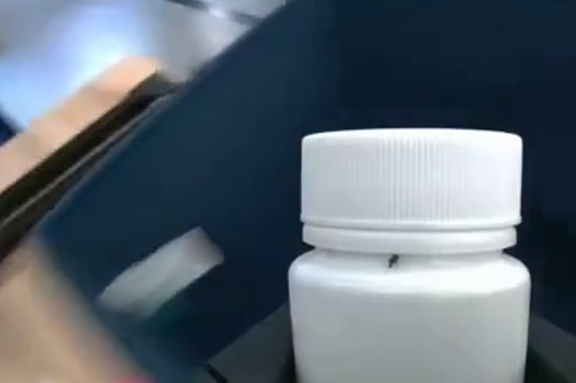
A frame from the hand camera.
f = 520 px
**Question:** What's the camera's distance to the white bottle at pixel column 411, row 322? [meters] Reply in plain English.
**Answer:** Seen from the camera, the white bottle at pixel column 411, row 322 lies at a depth of 0.071 m.

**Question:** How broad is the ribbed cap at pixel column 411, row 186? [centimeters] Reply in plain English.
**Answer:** The estimated width of the ribbed cap at pixel column 411, row 186 is 1.4 cm.

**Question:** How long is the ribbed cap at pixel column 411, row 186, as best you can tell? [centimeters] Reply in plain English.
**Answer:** Measured along its longest side, the ribbed cap at pixel column 411, row 186 is about 3.4 cm.

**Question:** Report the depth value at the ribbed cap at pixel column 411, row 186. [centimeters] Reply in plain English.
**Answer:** Looking through the camera, the ribbed cap at pixel column 411, row 186 is about 7.1 cm away.

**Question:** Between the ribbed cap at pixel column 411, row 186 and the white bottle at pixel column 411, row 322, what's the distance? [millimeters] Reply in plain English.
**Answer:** The 3D distance between the ribbed cap at pixel column 411, row 186 and the white bottle at pixel column 411, row 322 comes to 19 mm.

